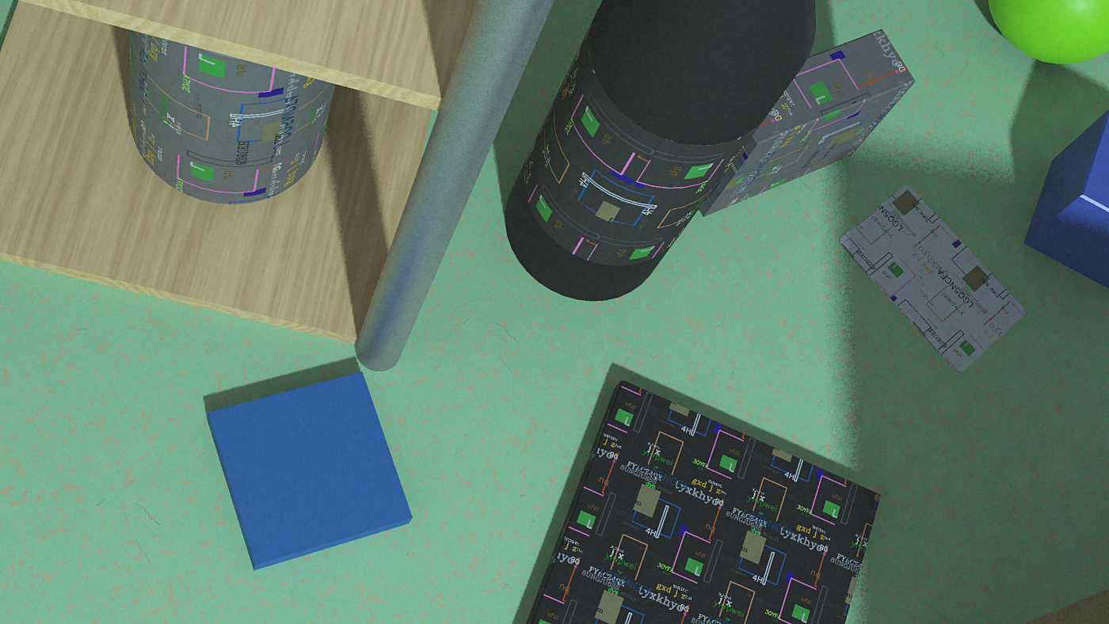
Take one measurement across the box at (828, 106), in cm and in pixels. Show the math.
Real size ≈ 9.7 cm
Edges: (751, 197), (888, 38)
Apparent size = √((888 - 751)² + (197 - 38)²) = 210 px
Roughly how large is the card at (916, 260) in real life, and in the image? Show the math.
Real size ≈ 8.6 cm
Edges: (872, 211), (992, 343)
Apparent size = √((992 - 872)² + (343 - 211)²) = 178 px
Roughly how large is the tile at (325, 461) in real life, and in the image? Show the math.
Real size ≈ 6.7 cm
Edges: (230, 492), (386, 443)
Apparent size = √((386 - 230)² + (492 - 443)²) = 164 px
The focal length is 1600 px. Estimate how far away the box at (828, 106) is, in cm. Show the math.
Depth = focal length · real size / apparent size = 1600 · 9.7 / 210 = 73.9 cm
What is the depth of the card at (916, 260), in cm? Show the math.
Depth = focal length · real size / apparent size = 1600 · 8.6 / 178 = 77.3 cm
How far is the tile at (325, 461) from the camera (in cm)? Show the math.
Depth = focal length · real size / apparent size = 1600 · 6.7 / 164 = 65.4 cm
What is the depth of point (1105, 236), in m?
0.768
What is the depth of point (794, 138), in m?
0.715
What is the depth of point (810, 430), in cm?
73.1
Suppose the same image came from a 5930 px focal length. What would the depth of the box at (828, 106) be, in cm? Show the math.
Depth = focal length · real size / apparent size = 5930 · 9.7 / 210 = 273.9 cm
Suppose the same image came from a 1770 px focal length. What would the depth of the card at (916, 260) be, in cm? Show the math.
Depth = focal length · real size / apparent size = 1770 · 8.6 / 178 = 85.5 cm
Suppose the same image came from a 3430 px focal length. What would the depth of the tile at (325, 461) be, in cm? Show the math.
Depth = focal length · real size / apparent size = 3430 · 6.7 / 164 = 140.1 cm
